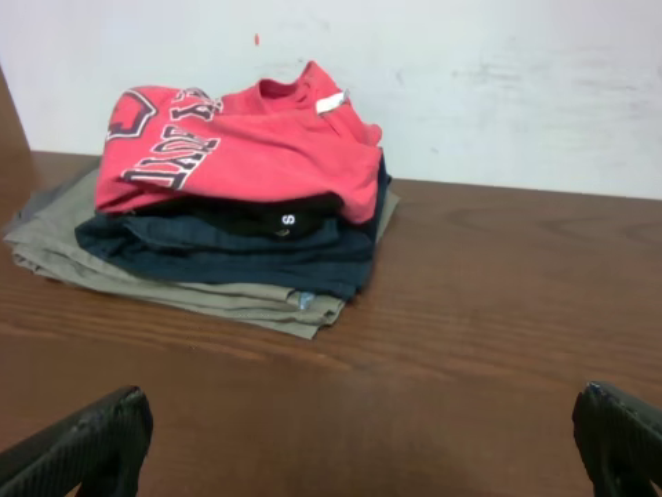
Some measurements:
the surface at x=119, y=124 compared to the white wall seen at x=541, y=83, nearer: the surface at x=119, y=124
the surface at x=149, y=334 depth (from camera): 350 millimeters
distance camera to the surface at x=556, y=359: 324 millimeters
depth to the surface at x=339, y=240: 368 millimeters
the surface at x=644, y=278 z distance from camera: 410 millimeters
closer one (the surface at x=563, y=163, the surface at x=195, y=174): the surface at x=195, y=174
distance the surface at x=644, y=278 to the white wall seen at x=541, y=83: 254 millimeters
